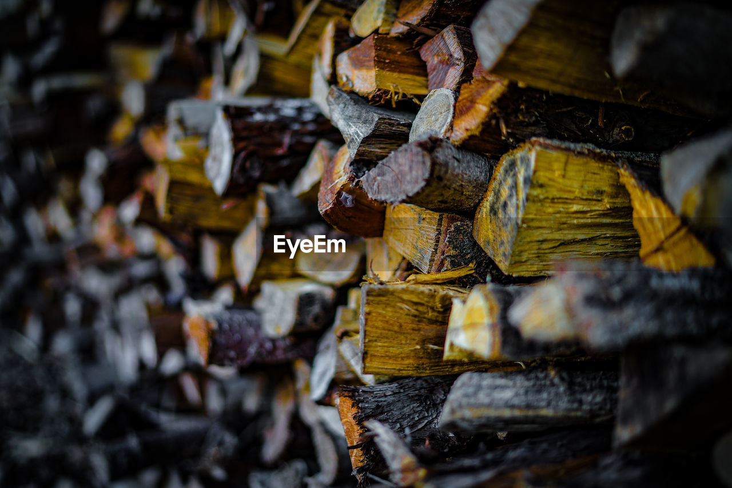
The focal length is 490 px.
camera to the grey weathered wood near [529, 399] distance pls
559mm

